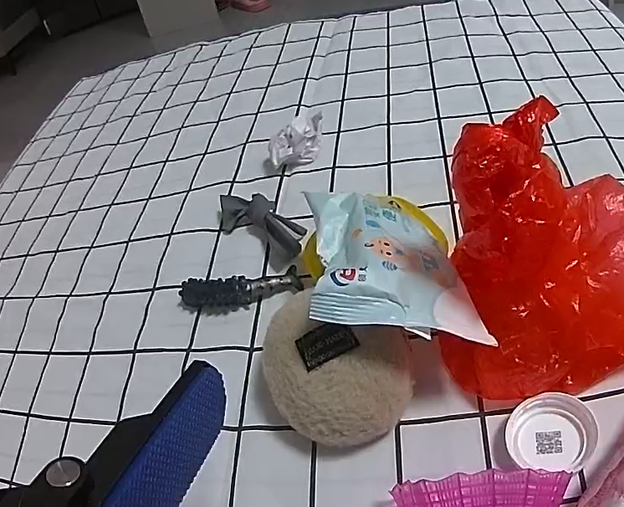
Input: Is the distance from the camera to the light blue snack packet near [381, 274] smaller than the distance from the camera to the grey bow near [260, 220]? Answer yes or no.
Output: yes
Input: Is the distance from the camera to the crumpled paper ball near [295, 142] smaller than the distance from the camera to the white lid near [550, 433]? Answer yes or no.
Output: no
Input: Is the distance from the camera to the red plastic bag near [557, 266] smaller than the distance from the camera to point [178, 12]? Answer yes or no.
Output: yes
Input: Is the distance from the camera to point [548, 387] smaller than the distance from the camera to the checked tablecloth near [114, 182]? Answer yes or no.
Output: yes
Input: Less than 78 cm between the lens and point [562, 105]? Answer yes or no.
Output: yes
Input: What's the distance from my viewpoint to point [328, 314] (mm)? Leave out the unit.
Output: 192
